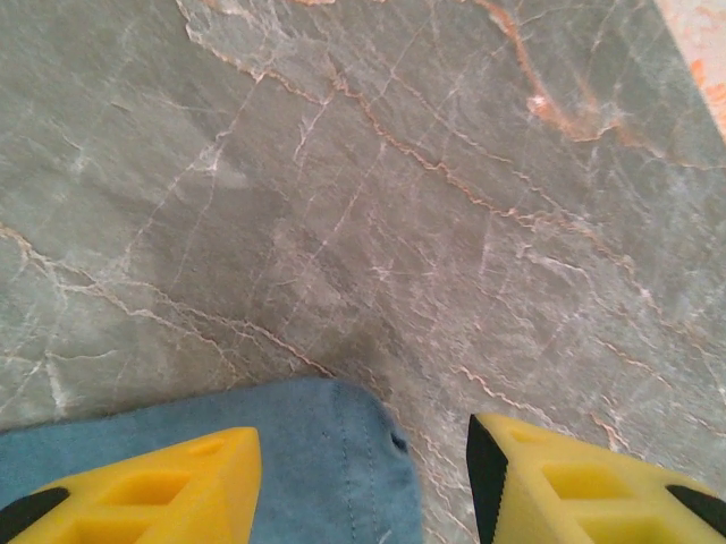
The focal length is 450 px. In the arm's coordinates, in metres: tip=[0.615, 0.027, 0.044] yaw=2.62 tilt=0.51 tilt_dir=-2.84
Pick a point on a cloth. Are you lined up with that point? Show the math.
Cloth: at (338, 475)
Going straight down, the gripper lands at: (332, 401)
Error right in the picture ≈ 0.002 m
Error up in the picture ≈ -0.021 m
Picture right, in the arm's axes = (cos(yaw), sin(yaw)) = (cos(2.62), sin(2.62)) = (-0.867, 0.498)
Picture up, in the arm's axes = (-sin(yaw), cos(yaw)) = (-0.498, -0.867)
Move = error right · picture right + error up · picture up = 0.002 · (-0.867, 0.498) + (-0.021) · (-0.498, -0.867) = (0.009, 0.019) m
New position = tip + move = (0.615, 0.027) + (0.009, 0.019) = (0.624, 0.046) m
Distance to move = √(0.009² + 0.019²) = 0.021 m
Lined up (within 0.02 m)? 0.021 ≥ 0.02, so no
